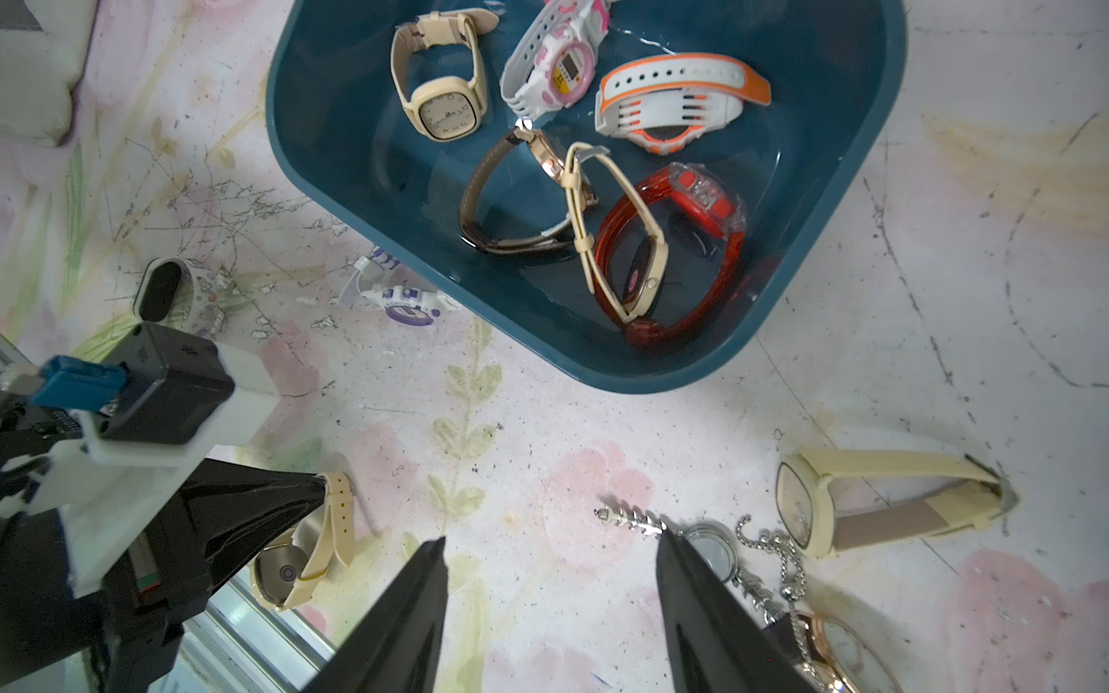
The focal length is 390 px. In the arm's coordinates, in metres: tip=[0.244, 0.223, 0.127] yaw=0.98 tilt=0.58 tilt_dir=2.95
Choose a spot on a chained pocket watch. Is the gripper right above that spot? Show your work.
Chained pocket watch: at (715, 541)
Where the gripper would land: (604, 458)
Offset right in the image ≈ 0.053 m
Offset up in the image ≈ -0.033 m
Image right, in the arm's axes = (cos(yaw), sin(yaw)) = (cos(0.98), sin(0.98)) = (0.557, 0.830)
Image up, in the arm's axes = (-sin(yaw), cos(yaw)) = (-0.830, 0.557)
Move = offset right × image right + offset up × image up = 0.053 × (0.557, 0.830) + (-0.033) × (-0.830, 0.557) = (0.057, 0.026) m
Goal = tip + move = (0.244, 0.223) + (0.057, 0.026) = (0.301, 0.249) m
Distance to move = √(0.057² + 0.026²) = 0.063 m
Lined up (within 0.02 m)? 0.063 ≥ 0.02, so no
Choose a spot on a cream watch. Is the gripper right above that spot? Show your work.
Cream watch: at (871, 503)
Where the gripper would land: (604, 458)
Offset right in the image ≈ 0.120 m
Offset up in the image ≈ -0.012 m
Image right, in the arm's axes = (cos(yaw), sin(yaw)) = (cos(0.98), sin(0.98)) = (0.557, 0.830)
Image up, in the arm's axes = (-sin(yaw), cos(yaw)) = (-0.830, 0.557)
Move = offset right × image right + offset up × image up = 0.120 × (0.557, 0.830) + (-0.012) × (-0.830, 0.557) = (0.077, 0.093) m
Goal = tip + move = (0.244, 0.223) + (0.077, 0.093) = (0.321, 0.316) m
Distance to move = √(0.077² + 0.093²) = 0.121 m
Lined up (within 0.02 m)? 0.121 ≥ 0.02, so no
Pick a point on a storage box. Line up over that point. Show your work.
Storage box: at (312, 120)
Where the gripper would land: (604, 458)
Offset right in the image ≈ -0.145 m
Offset up in the image ≈ 0.164 m
Image right, in the arm's axes = (cos(yaw), sin(yaw)) = (cos(0.98), sin(0.98)) = (0.557, 0.830)
Image up, in the arm's axes = (-sin(yaw), cos(yaw)) = (-0.830, 0.557)
Move = offset right × image right + offset up × image up = -0.145 × (0.557, 0.830) + 0.164 × (-0.830, 0.557) = (-0.217, -0.029) m
Goal = tip + move = (0.244, 0.223) + (-0.217, -0.029) = (0.027, 0.194) m
Distance to move = √((-0.217)² + (-0.029)²) = 0.219 m
Lined up before the move (within 0.02 m)? 0.219 ≥ 0.02, so no
